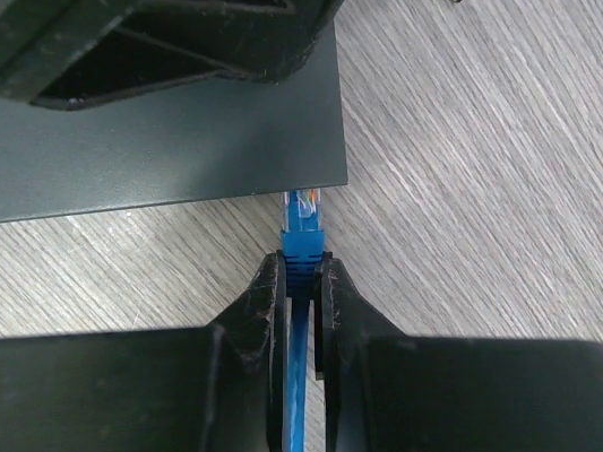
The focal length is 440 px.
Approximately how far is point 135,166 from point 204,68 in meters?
0.04

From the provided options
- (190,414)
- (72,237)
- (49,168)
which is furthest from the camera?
(72,237)

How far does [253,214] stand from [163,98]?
4.9 centimetres

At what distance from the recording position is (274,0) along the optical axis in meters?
0.08

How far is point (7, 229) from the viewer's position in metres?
0.14

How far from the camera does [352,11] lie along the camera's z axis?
149mm

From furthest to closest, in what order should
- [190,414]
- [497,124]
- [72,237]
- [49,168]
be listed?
[497,124] → [72,237] → [49,168] → [190,414]

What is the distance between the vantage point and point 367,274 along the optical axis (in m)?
0.16

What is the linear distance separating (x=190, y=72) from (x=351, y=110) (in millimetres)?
78

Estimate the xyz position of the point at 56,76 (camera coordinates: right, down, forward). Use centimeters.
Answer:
(-3.0, -1.8, 5.4)

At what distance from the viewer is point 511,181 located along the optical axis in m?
0.17

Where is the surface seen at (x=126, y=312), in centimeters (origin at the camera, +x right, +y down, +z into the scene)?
(-5.8, 2.9, 14.8)

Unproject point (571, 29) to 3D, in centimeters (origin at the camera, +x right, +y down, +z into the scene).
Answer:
(10.5, -7.6, 16.5)

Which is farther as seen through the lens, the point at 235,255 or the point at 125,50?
the point at 235,255

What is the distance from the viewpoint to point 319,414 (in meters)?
0.17

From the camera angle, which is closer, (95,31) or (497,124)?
(95,31)

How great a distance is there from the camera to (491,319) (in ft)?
0.57

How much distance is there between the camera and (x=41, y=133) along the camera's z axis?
0.12 m

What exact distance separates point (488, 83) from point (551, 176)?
46 millimetres

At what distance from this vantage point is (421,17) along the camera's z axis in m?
0.15

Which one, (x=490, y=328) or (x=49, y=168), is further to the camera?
(x=490, y=328)

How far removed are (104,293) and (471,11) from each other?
161mm

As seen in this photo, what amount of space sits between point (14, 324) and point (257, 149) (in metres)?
0.10
